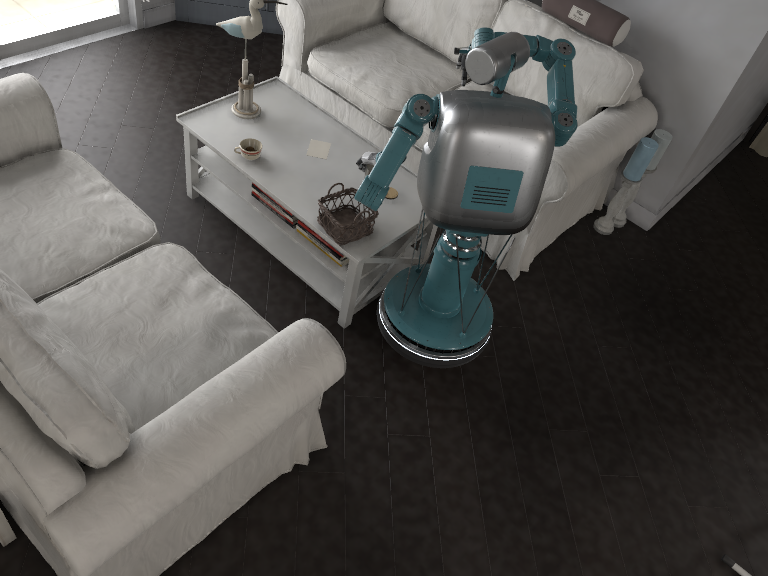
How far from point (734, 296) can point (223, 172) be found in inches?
102.08

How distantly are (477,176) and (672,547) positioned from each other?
1.538 m

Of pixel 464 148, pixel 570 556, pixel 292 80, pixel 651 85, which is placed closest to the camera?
pixel 464 148

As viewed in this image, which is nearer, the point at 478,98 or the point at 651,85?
the point at 478,98

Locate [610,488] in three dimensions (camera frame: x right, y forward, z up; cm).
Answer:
(86.3, 262.2, -76.4)

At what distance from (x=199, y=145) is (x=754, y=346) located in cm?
292.4

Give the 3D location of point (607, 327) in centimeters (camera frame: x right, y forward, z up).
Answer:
(103.8, 319.3, -18.3)

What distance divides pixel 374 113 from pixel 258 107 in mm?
607

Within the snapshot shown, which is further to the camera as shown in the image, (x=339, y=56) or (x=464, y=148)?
(x=339, y=56)

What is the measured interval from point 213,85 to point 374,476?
254.6cm

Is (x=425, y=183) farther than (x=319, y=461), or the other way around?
(x=319, y=461)

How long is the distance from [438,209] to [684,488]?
4.938 feet

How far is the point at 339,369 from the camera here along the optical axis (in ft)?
6.721

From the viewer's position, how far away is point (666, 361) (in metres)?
3.112

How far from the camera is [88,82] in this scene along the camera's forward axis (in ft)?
12.396

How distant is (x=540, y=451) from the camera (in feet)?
8.791

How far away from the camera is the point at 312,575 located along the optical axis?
2.219 metres

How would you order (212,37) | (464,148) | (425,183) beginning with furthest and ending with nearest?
(212,37), (425,183), (464,148)

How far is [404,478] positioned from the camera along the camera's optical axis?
250.4 cm

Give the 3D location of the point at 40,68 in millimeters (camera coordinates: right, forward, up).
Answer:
(-1893, 3790, 1210)

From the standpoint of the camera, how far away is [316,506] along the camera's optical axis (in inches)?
93.57

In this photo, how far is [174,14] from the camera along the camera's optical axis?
434.0 cm

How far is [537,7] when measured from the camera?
3.367 m
